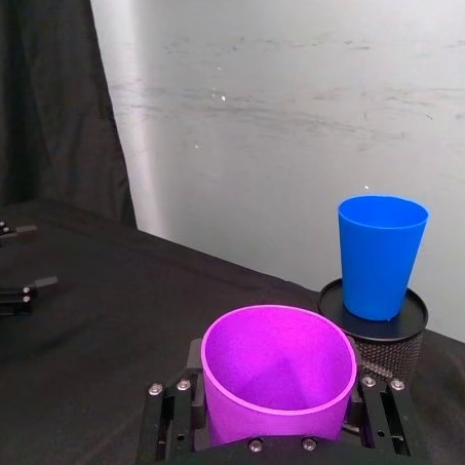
Prompt: Give me the width of the blue cup located at <371, 279>, please.
a: 25 millimetres
b: 52 millimetres
Response: b

Prompt: What would the blue cup located at <371, 279> measure tip to tip?
a: 51 millimetres
b: 95 millimetres
Response: b

Prompt: How much distance separates the camera from the blue cup located at <371, 279>?
a: 670 millimetres
b: 440 millimetres
c: 190 millimetres
d: 289 millimetres
Response: d

